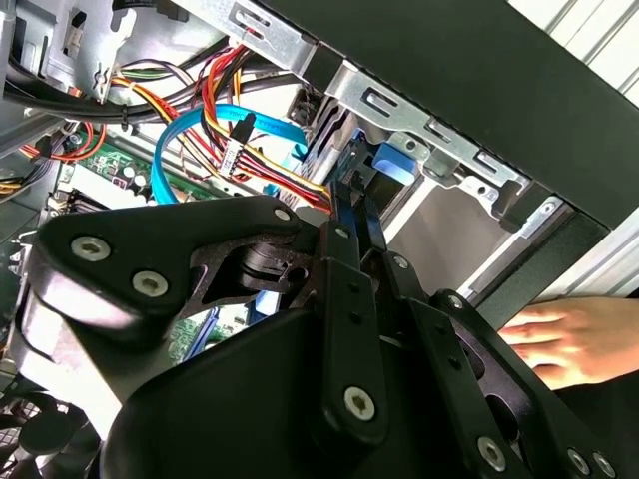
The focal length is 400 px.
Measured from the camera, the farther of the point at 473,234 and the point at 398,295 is the point at 473,234.
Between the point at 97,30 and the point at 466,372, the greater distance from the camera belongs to the point at 97,30.
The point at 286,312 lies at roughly 9cm from the camera.
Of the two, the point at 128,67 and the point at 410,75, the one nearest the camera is the point at 410,75.
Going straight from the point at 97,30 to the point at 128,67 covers 4cm.
